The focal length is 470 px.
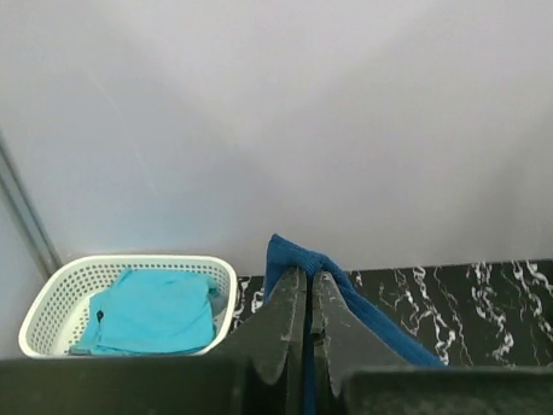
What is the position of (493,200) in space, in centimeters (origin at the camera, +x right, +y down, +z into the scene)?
(42.9, -1.4, 89.6)

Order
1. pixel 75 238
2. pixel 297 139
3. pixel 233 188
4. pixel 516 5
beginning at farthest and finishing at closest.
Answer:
pixel 75 238, pixel 233 188, pixel 297 139, pixel 516 5

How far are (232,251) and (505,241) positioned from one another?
22.79 inches

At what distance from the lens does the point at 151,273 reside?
95.4 cm

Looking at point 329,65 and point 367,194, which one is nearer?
point 329,65

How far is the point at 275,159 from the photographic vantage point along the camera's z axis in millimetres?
829

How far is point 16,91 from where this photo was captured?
2.445 ft

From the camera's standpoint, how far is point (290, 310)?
0.328 ft

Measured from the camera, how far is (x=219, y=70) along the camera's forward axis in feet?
2.383

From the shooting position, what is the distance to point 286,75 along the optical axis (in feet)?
2.398

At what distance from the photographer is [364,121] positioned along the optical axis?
30.79 inches

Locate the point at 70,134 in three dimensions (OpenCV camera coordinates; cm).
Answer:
(-33.1, -11.8, 79.3)

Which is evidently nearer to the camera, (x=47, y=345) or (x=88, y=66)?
(x=88, y=66)

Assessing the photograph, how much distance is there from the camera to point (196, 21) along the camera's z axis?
0.680 metres

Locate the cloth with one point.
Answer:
[295, 253]

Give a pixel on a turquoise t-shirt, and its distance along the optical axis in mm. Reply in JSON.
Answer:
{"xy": [150, 310], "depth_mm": 877}

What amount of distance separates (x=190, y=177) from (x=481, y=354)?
61.8 cm

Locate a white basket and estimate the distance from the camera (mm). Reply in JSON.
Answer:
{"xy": [46, 313], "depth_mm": 887}

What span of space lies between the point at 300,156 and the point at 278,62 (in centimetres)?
17.3

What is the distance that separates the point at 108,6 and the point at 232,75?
0.622 ft
